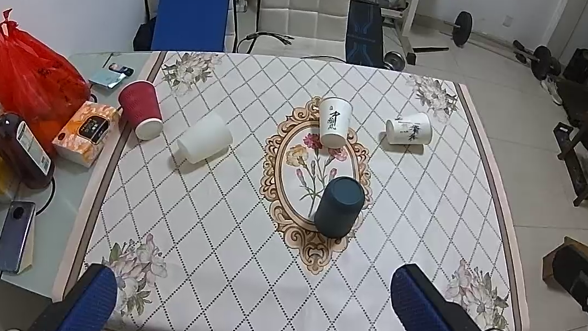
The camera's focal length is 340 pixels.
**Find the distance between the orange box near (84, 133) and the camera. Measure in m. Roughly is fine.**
0.64 m

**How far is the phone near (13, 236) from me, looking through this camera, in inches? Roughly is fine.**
21 in

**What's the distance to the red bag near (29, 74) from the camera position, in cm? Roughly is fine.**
59 cm

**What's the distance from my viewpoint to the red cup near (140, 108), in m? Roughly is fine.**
0.66 m

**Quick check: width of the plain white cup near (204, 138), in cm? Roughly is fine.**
7 cm

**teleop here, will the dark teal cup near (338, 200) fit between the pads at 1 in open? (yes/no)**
no

